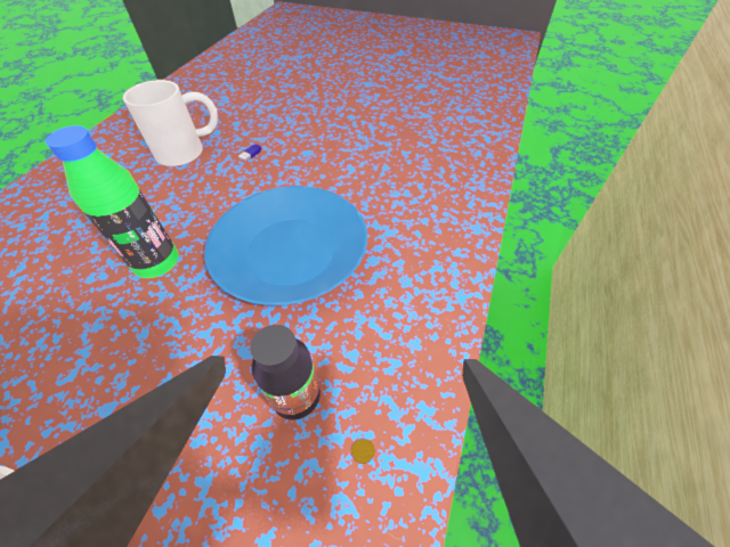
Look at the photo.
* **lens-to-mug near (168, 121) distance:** 48.0 cm
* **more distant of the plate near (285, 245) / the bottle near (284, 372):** the plate
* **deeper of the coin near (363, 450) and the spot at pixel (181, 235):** the spot at pixel (181, 235)
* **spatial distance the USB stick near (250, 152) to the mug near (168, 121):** 10.6 cm
